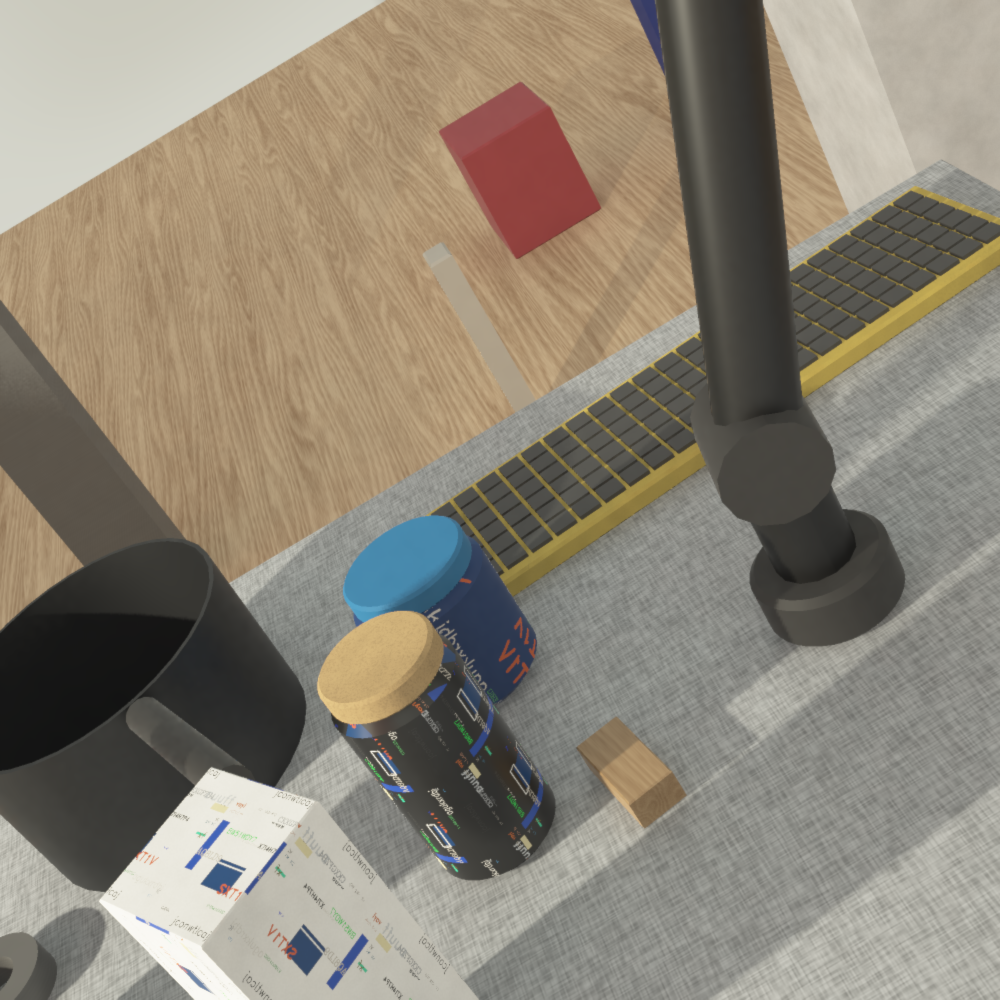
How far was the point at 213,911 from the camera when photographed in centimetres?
58.8

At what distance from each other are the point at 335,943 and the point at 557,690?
0.302 m

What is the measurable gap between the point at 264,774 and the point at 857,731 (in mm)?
374

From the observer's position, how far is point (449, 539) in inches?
34.98

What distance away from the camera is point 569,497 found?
3.329 feet

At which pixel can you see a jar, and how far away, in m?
(447, 596), 0.873 m

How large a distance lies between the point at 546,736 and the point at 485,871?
0.332 ft

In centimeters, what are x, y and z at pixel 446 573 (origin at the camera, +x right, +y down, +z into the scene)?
(-3.0, 4.1, 86.8)

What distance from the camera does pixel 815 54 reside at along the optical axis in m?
1.667

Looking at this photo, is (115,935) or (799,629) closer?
(799,629)

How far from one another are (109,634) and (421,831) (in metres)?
0.369

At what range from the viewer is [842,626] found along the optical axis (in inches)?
31.71

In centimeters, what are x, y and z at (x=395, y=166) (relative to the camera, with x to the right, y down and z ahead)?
(-26.1, -83.2, 386.3)

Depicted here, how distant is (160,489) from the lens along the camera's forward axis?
10.048 ft

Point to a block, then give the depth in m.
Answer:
(631,772), 0.787 m

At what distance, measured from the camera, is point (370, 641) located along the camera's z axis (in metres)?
0.769

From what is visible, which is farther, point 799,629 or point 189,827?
point 799,629

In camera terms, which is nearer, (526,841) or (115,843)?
(526,841)

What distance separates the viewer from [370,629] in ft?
2.551
